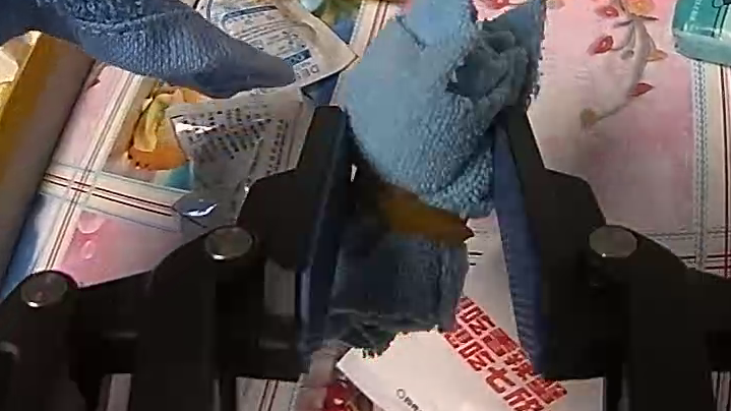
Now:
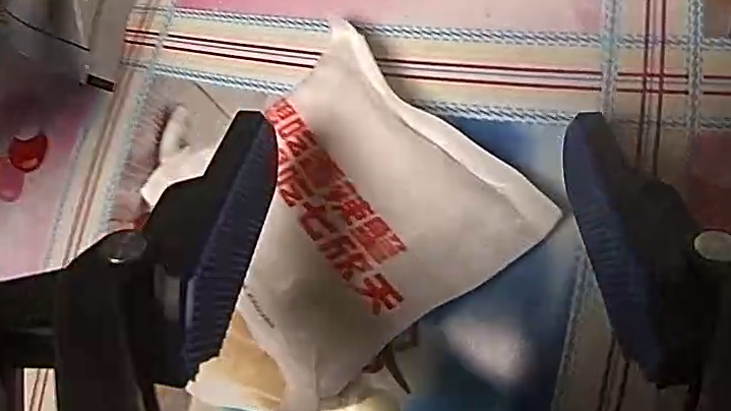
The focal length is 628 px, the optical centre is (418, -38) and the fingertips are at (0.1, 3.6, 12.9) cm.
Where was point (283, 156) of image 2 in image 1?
[466, 334]
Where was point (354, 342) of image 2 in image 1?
out of view
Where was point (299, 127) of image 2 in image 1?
[478, 314]
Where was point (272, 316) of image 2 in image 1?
out of view
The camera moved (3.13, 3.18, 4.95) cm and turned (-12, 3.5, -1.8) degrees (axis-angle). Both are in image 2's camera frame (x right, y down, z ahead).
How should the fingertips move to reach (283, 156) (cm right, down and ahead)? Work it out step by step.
Same point in image 1: (466, 334)
Lens distortion: too large to triangulate
Depth by eye ≈ 13.4 cm
Right of the camera ≈ -3.0 cm
Down from the camera ≈ 4.4 cm
From the fingertips = (right, down, depth) − fingertips = (-3.0, 4.4, 13.4) − (0.1, 3.6, 12.9) = (-3.1, 0.8, 0.5) cm
Would the fingertips close on that exact spot? maybe
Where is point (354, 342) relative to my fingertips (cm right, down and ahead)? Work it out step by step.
Same point in image 1: out of view, so can't triangulate
Depth by eye ≈ 11.0 cm
Right of the camera ≈ -1.3 cm
Down from the camera ≈ 7.7 cm
From the fingertips = (right, down, depth) − fingertips = (-1.3, 7.7, 11.0) − (0.1, 3.6, 12.9) = (-1.4, 4.1, -1.9) cm
Would the fingertips close on that exact spot? no
